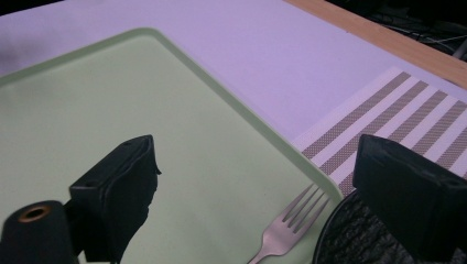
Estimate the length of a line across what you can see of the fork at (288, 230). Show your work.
Physical size ≈ 2.5 cm
Edges: (276, 218), (299, 241)
Size in the image = √((299 - 276)² + (241 - 218)²) = 33 px
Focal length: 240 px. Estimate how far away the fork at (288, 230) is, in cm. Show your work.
Distance from the camera = focal length · physical size / size in the image = 240 · 2.5 / 33 = 18.2 cm
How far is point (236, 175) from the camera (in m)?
0.22
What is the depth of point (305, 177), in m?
0.22
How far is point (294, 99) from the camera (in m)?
0.28
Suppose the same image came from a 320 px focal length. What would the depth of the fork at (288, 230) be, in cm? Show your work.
Distance from the camera = focal length · physical size / size in the image = 320 · 2.5 / 33 = 24.2 cm
